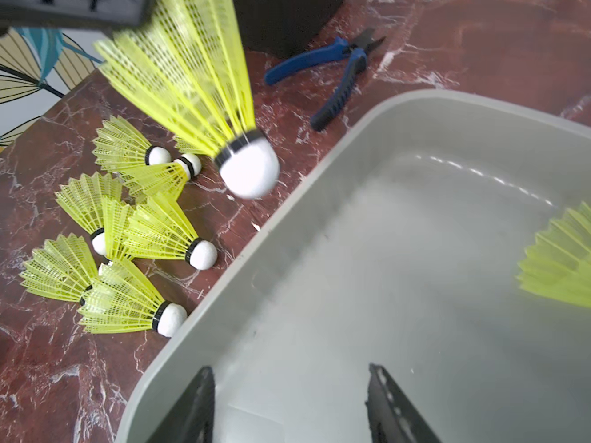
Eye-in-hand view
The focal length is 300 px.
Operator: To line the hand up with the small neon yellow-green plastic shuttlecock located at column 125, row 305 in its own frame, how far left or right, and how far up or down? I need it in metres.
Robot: left: 0.150 m; down: 0.105 m
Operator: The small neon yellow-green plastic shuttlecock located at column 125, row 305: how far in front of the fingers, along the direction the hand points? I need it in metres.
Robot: 0.143 m
